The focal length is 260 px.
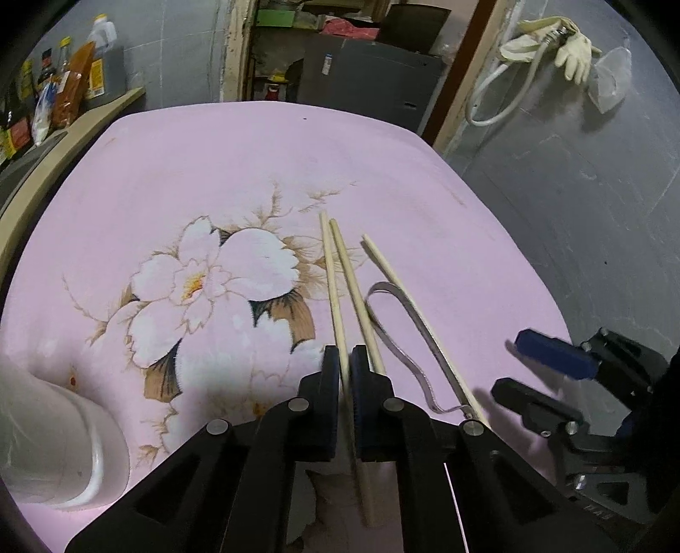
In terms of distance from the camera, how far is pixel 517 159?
2.014ft

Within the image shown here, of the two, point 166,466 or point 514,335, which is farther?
point 514,335

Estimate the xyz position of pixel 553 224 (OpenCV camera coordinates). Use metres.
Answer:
(0.607, -0.178, 0.547)

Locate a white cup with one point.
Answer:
[47, 438]

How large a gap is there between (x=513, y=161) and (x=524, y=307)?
0.740m

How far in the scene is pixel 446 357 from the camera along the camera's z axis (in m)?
0.132

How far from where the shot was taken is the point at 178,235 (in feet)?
0.449

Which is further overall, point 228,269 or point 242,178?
point 242,178

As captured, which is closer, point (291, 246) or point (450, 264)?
point (291, 246)

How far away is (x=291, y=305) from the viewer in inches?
5.22

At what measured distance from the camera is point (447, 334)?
0.469 ft

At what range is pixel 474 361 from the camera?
0.445 ft

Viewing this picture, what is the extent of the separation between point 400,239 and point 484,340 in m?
0.090

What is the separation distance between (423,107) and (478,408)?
1.271m

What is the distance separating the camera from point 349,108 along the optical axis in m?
0.919

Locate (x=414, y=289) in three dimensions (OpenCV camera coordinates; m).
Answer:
(0.045, 0.001, 0.157)

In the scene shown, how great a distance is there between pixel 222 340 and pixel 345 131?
26.6 centimetres

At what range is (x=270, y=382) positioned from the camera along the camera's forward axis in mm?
107
